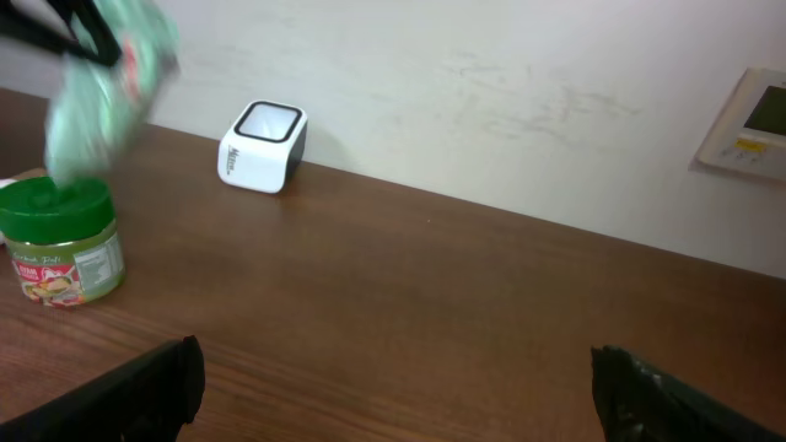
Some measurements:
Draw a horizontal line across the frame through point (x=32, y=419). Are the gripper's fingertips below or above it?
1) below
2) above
2
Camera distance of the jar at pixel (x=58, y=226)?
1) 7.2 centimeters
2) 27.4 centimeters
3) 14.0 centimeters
2
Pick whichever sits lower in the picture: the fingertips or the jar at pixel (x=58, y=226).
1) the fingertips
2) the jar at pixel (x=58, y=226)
1
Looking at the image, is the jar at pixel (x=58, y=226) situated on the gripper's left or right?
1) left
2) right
1
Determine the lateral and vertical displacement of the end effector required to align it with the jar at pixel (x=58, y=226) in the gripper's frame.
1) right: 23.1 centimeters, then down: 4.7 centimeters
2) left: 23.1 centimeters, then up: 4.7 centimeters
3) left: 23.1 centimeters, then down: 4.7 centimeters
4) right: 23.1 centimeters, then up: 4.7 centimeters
3
